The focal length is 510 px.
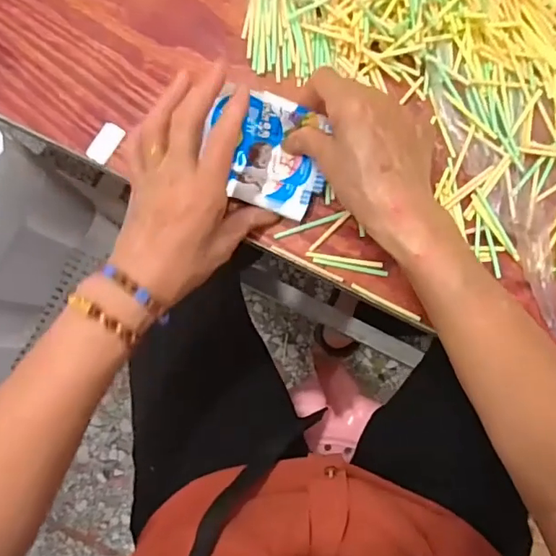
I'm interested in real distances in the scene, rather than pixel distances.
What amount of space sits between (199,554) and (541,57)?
484 mm

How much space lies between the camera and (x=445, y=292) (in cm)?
32.0

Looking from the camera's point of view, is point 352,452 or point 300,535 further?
point 352,452

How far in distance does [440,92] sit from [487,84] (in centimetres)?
4.2

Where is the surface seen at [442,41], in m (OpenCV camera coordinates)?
(0.140, -0.198, 0.422)

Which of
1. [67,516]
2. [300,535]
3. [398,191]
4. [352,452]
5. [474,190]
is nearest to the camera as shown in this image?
[398,191]

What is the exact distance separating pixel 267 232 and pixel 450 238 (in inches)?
5.93

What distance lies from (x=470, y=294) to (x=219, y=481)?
0.266m

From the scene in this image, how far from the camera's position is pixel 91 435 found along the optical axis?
101.8cm

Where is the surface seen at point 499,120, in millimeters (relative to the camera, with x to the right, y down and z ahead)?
(187, -133, 417)

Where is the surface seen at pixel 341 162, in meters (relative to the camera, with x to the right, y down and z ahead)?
(0.044, -0.078, 0.345)

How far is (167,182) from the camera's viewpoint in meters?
0.357

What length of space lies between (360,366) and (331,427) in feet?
1.465

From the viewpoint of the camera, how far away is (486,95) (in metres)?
0.424

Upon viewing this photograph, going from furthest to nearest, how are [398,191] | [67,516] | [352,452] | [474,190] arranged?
1. [67,516]
2. [352,452]
3. [474,190]
4. [398,191]

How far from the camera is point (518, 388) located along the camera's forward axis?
1.013 ft

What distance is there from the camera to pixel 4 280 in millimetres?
528

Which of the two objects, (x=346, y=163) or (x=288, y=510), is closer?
(x=346, y=163)

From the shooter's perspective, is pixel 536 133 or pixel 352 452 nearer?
pixel 536 133

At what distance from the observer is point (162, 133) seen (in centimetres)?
35.9

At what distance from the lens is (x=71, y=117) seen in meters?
0.437

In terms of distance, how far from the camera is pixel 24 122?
0.439 m

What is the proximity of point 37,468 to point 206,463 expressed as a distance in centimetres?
22.0
